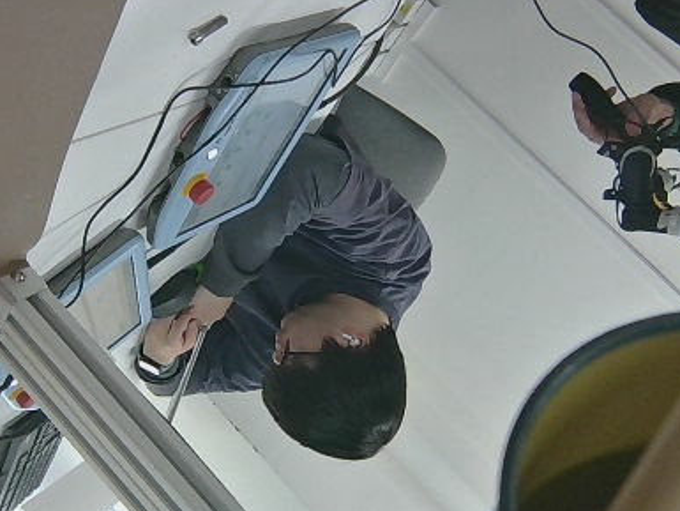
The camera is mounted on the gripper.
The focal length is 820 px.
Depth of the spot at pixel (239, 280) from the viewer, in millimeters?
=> approx. 1254 millimeters
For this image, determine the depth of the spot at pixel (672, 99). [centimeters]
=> approx. 121.7 centimeters
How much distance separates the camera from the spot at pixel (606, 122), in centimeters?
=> approx. 112.7 centimeters
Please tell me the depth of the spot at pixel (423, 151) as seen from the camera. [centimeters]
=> approx. 159.9 centimeters
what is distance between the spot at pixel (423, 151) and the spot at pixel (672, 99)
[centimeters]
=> approx. 49.5 centimeters
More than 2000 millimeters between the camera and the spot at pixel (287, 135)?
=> no
